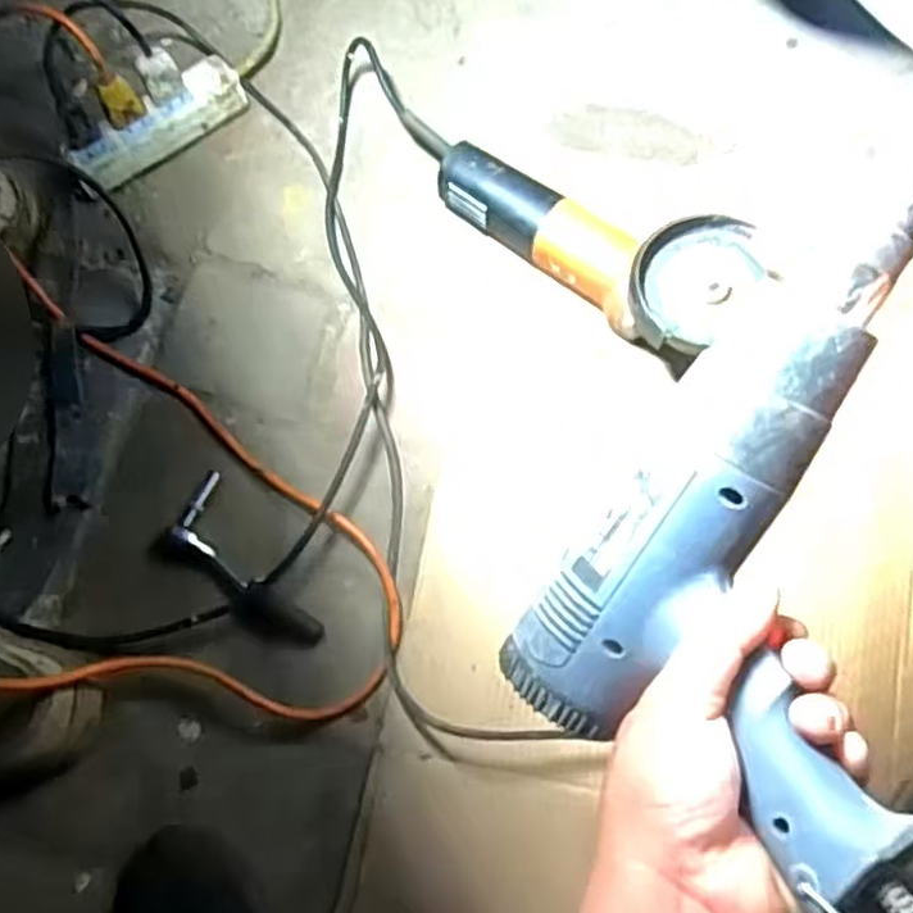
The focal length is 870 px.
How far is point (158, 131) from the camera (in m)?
0.743
